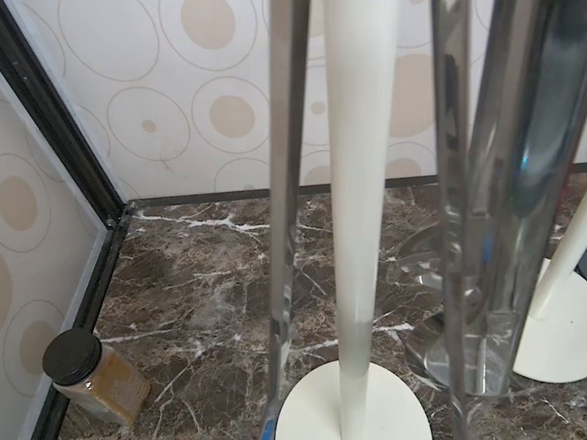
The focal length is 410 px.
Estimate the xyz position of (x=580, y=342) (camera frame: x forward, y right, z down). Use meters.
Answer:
(0.381, 0.279, 0.112)

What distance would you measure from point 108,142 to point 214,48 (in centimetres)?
20.3

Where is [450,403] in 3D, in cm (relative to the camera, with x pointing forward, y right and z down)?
(36.4, 14.6, 16.1)

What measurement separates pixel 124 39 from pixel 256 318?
0.326 meters

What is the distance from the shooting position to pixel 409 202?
1.752 ft

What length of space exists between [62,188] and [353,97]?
21.55 inches

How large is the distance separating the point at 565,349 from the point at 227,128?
1.480ft

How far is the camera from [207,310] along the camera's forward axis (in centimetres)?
46.5

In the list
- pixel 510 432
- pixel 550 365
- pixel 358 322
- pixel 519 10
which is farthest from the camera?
pixel 550 365

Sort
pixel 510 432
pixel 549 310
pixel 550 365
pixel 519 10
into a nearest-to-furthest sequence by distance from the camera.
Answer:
pixel 519 10 < pixel 510 432 < pixel 550 365 < pixel 549 310

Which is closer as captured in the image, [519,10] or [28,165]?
[519,10]

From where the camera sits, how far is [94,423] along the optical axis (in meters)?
0.396

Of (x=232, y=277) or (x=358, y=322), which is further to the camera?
(x=232, y=277)

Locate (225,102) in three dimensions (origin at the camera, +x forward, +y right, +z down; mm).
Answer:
(524, -84, -135)

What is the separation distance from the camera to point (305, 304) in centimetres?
45.4

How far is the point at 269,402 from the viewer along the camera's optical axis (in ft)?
1.252

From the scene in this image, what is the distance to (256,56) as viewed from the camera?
0.485m

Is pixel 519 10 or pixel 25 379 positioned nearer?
pixel 519 10

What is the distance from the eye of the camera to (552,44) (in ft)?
0.310

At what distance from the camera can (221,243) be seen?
52.9 centimetres

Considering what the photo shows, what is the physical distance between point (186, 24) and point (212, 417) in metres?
0.386

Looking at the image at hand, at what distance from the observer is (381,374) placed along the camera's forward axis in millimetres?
386

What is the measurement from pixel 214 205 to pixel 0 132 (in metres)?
0.251
